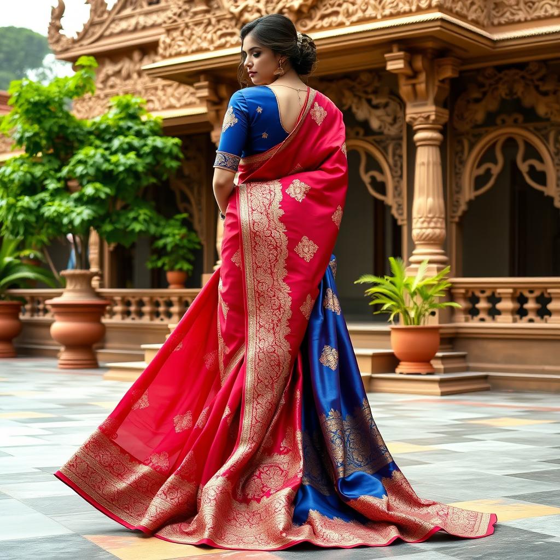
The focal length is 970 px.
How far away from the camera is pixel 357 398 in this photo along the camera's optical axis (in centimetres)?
339

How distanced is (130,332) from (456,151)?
4886 mm

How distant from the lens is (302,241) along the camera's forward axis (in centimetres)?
341

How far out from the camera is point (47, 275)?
1416cm

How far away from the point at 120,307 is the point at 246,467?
9902 millimetres

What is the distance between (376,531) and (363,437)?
396 mm

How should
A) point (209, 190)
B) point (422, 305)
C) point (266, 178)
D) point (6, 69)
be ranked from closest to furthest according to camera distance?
point (266, 178), point (422, 305), point (209, 190), point (6, 69)

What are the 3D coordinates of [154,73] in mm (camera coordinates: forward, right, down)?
(11164, -1450, -2392)

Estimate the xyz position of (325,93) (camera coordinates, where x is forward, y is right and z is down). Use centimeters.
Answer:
(1115, 53, -216)

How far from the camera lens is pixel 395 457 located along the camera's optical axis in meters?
4.89

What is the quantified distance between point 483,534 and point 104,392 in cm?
603

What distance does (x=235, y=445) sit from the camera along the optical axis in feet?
10.7

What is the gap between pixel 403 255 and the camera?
10477 mm

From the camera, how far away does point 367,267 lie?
14.9 m

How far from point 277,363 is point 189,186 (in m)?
10.9

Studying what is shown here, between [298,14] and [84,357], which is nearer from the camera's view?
[298,14]

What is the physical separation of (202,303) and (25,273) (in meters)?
10.7

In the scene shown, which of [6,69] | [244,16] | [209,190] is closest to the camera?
[244,16]

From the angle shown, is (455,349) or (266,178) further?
(455,349)

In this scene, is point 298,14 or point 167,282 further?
point 167,282

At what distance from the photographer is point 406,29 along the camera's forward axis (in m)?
9.05

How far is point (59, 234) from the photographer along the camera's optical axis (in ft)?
38.7

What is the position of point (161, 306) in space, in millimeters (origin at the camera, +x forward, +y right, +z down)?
(12281, -1505, 337)
